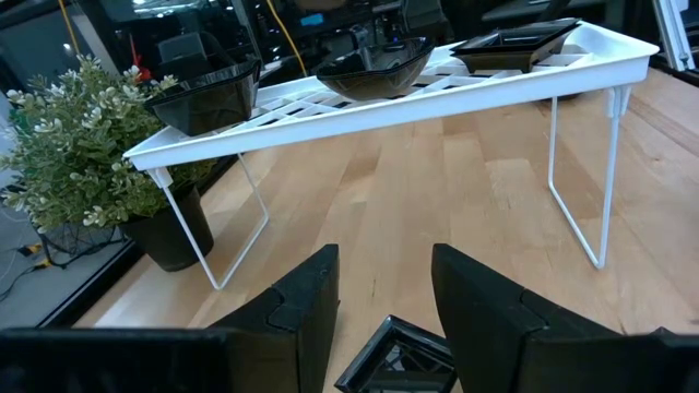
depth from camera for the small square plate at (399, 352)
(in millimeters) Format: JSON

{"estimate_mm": 238}

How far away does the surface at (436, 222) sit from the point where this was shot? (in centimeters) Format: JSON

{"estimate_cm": 36.1}

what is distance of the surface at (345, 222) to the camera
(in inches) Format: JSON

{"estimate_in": 15.9}

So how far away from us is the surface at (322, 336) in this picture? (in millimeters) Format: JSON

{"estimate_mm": 79}

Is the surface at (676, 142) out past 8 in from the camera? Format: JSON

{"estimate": true}

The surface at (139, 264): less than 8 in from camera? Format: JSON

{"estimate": false}

